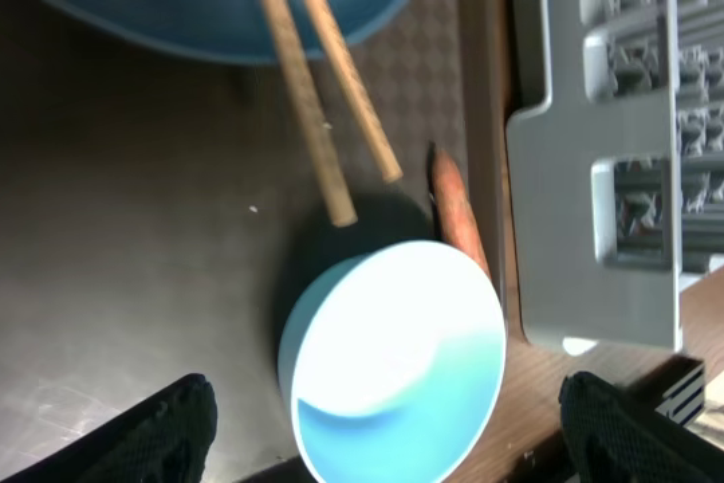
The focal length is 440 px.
The lateral move that lines the hand up with the light-blue bowl located at 213,31 is 6.9 centimeters to the left.
The light-blue bowl located at 213,31 lies ahead of the gripper tips, along the gripper axis, by 12.4 centimeters.
